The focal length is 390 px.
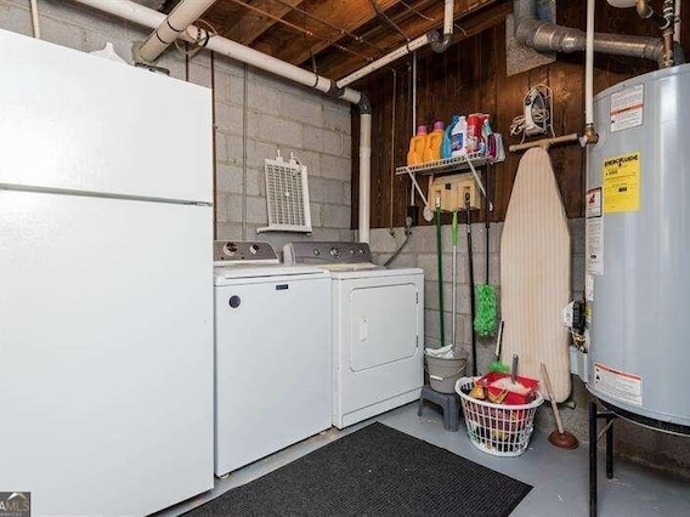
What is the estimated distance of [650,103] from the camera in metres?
1.29

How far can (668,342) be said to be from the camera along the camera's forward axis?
49.6 inches

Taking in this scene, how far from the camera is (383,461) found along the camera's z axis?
1.98 m

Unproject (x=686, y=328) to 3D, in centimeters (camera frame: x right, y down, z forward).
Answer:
(108, 22, 123)

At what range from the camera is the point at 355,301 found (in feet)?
7.61

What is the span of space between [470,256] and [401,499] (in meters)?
1.52

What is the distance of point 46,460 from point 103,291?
57 cm

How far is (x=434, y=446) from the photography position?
2.14 meters

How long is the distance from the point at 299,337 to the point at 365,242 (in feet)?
4.16

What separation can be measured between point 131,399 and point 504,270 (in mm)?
2063

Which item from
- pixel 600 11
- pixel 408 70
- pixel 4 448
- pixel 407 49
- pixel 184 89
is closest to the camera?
pixel 4 448

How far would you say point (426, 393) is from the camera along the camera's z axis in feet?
8.16

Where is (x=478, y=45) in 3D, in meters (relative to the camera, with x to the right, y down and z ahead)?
(0.88, -1.41, 2.58)

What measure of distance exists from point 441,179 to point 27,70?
2.30 metres

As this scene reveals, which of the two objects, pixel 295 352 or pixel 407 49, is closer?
pixel 295 352

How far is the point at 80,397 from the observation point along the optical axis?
1.35 m

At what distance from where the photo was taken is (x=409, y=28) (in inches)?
101

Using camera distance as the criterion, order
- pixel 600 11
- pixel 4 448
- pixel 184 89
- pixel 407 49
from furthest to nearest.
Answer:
pixel 407 49
pixel 600 11
pixel 184 89
pixel 4 448

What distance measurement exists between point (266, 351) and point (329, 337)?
44 centimetres

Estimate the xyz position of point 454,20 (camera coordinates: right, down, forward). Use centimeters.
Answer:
(69, -151, 246)

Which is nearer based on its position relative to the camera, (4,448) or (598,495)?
(4,448)

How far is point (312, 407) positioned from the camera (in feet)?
7.14

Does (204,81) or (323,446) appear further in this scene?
(204,81)
